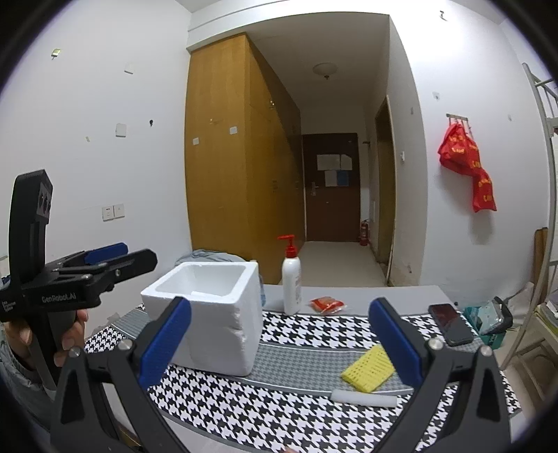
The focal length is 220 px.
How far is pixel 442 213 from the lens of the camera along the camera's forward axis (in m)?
1.102

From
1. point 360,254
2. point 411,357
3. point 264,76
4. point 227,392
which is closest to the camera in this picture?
point 411,357

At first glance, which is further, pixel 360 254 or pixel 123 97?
pixel 360 254

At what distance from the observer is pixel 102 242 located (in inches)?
36.78

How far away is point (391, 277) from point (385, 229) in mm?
844

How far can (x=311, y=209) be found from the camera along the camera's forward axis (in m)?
3.999

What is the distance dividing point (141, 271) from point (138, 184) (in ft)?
4.584

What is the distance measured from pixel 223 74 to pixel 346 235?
3374mm

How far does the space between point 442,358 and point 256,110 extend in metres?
1.956

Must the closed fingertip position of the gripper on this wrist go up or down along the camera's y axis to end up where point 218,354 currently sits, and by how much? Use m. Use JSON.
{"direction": "down", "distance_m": 0.158}

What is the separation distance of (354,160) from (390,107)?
1921 mm

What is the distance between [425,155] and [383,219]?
164.3 centimetres

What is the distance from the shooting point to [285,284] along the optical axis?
49.6 cm

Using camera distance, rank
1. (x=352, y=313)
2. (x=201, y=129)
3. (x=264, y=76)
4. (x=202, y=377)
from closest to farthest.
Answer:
(x=202, y=377), (x=352, y=313), (x=201, y=129), (x=264, y=76)

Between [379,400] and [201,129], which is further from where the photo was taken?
[201,129]

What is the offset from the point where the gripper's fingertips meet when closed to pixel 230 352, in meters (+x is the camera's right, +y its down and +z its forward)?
(-0.080, 0.147, 0.171)

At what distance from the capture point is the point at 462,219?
3.460 feet

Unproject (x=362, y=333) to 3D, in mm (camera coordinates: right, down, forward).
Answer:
(182, 212, 411)

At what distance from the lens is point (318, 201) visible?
3.929m

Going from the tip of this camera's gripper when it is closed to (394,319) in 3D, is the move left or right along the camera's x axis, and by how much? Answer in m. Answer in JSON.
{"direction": "right", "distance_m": 0.052}

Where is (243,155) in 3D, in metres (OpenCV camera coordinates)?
(-0.264, -0.603, 1.494)

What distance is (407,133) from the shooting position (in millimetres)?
1344

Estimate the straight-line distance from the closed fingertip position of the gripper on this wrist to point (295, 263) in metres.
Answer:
0.370

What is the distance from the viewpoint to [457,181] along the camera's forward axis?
1.016 meters

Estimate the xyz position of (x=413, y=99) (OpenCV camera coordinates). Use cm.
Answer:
(95.3, -97.6, 105.7)

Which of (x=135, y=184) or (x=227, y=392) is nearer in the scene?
(x=227, y=392)

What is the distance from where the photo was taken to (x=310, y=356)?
0.364 meters
